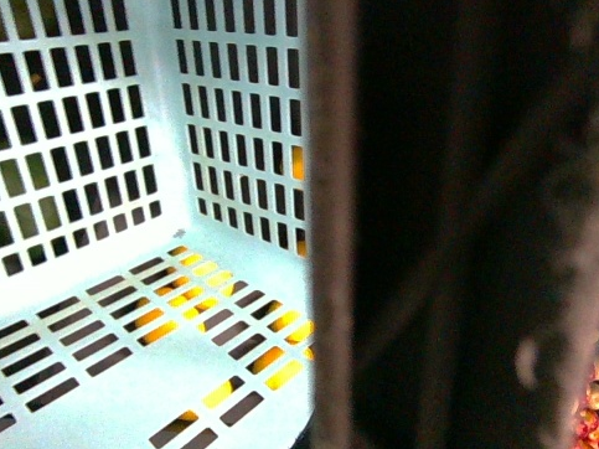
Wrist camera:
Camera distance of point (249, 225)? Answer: The scene depth at point (249, 225) is 33.0 centimeters.
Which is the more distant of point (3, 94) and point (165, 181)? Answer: Of the pair point (3, 94) and point (165, 181), the one farther out is point (165, 181).
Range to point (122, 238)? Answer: The scene depth at point (122, 238) is 33.7 centimeters.
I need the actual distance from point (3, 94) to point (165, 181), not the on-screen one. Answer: Straight-line distance, point (3, 94) to point (165, 181): 11.2 centimeters.
